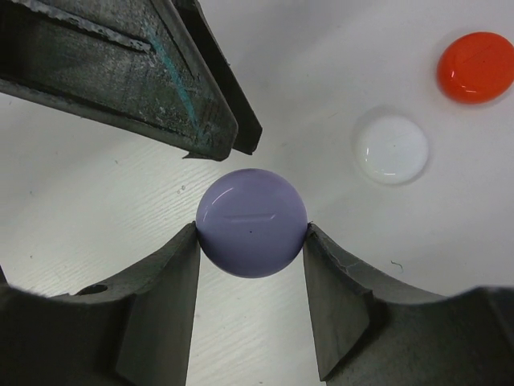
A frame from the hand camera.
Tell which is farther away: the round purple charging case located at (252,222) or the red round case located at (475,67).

the red round case

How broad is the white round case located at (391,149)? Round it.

5 cm

